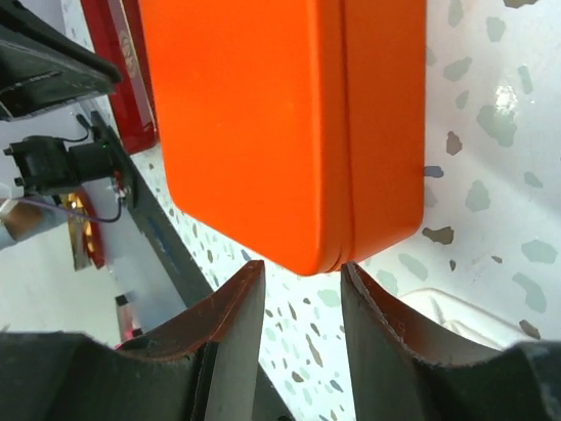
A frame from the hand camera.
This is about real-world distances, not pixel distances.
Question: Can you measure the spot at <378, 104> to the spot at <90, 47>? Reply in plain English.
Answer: I get 643mm.

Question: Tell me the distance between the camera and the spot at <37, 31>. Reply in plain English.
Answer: Depth: 298mm.

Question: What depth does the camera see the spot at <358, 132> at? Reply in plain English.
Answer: Depth: 168mm.

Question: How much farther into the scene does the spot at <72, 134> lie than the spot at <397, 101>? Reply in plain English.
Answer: Around 765mm, I think.

